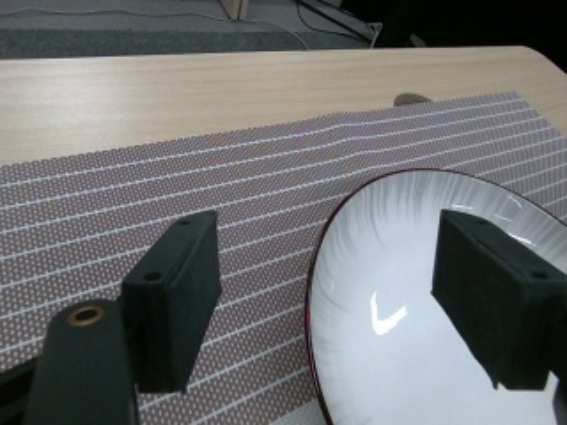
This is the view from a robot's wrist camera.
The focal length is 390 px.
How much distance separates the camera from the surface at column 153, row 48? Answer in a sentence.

The camera is separated from the surface at column 153, row 48 by 133.1 centimetres.

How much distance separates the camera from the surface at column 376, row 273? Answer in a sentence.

The camera is separated from the surface at column 376, row 273 by 19.1 centimetres.

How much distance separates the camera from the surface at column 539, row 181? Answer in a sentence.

The camera is separated from the surface at column 539, row 181 by 28.5 centimetres.

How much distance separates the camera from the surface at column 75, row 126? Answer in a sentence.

The camera is separated from the surface at column 75, row 126 by 21.1 centimetres.

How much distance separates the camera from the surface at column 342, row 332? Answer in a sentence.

The camera is separated from the surface at column 342, row 332 by 16.6 centimetres.

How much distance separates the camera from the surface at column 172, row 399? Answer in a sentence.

The camera is separated from the surface at column 172, row 399 by 14.6 centimetres.

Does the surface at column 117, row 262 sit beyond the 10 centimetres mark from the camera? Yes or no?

yes

